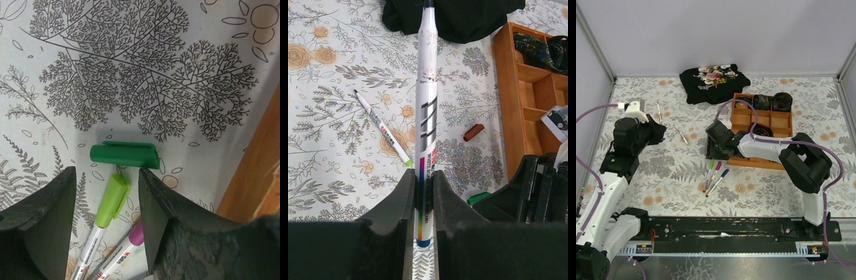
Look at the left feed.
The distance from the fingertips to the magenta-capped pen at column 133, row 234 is 5.2 cm.
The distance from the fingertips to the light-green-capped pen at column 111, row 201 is 2.5 cm.
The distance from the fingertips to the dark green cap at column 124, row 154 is 1.4 cm.
